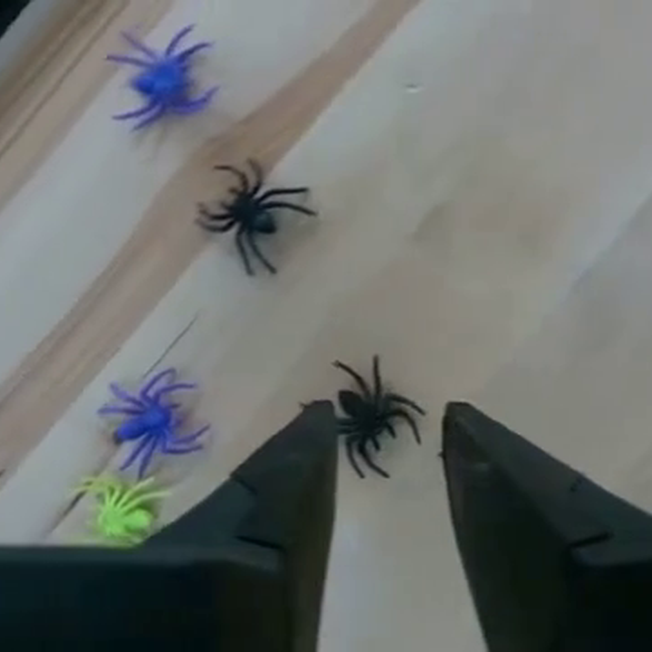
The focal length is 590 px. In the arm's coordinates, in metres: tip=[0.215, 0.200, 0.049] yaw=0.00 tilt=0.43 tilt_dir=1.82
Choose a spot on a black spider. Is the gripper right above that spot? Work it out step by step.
Black spider: pixel (375, 417)
Where the gripper would land: (402, 411)
Error right in the picture ≈ -0.008 m
Error up in the picture ≈ -0.002 m
Picture right, in the arm's axes = (cos(yaw), sin(yaw)) = (cos(0.00), sin(0.00)) = (1.000, 0.000)
Picture up, in the arm's axes = (-sin(yaw), cos(yaw)) = (0.000, 1.000)
Move = error right × picture right + error up × picture up = -0.008 × (1.000, 0.000) + (-0.002) × (0.000, 1.000) = (-0.008, -0.002) m
New position = tip + move = (0.215, 0.200) + (-0.008, -0.002) = (0.207, 0.198) m
Length of the move = √((-0.008)² + (-0.002)²) = 0.008 m
Lined up (within 0.02 m)? 0.008 < 0.02, so yes
